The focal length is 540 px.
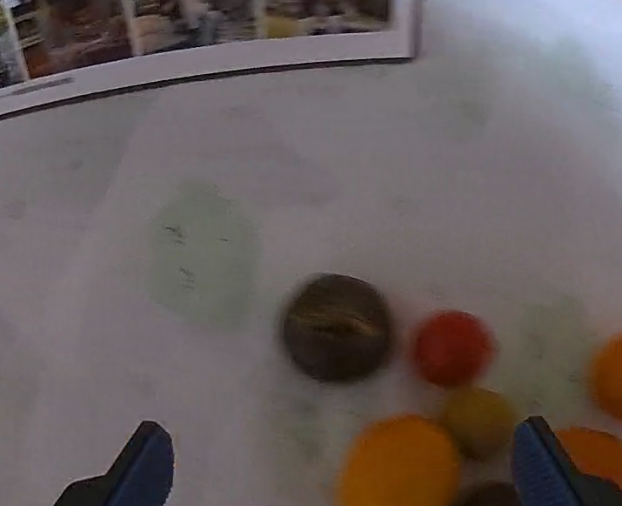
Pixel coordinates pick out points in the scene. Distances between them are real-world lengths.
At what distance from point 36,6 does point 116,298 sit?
0.514 ft

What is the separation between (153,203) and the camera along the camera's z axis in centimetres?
23.6

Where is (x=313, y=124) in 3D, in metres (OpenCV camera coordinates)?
(0.001, -0.063, 0.257)

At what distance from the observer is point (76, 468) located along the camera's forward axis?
0.180 metres

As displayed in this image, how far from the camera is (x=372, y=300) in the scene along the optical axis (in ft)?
0.626

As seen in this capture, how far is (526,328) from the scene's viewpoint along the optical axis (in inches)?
8.17

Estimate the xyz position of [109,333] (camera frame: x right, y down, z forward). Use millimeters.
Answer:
(-83, 32, 206)

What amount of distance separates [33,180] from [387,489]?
218 mm

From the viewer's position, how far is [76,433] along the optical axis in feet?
0.611

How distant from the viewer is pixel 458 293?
215mm

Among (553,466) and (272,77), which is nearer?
(553,466)

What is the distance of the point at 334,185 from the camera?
240 mm

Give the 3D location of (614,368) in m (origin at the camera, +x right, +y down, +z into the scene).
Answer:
(0.115, 0.043, 0.177)

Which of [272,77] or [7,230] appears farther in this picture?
[272,77]

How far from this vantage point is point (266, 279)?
0.714ft

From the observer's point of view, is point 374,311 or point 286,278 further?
point 286,278

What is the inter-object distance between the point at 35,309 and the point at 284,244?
114 mm

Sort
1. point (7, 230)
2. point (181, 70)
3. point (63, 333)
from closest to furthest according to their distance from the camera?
point (63, 333) < point (7, 230) < point (181, 70)

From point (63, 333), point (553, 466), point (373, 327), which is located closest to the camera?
point (553, 466)

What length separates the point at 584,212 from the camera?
0.235 metres

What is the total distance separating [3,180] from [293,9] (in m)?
0.172

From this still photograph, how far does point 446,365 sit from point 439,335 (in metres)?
0.011

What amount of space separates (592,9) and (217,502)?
359 millimetres
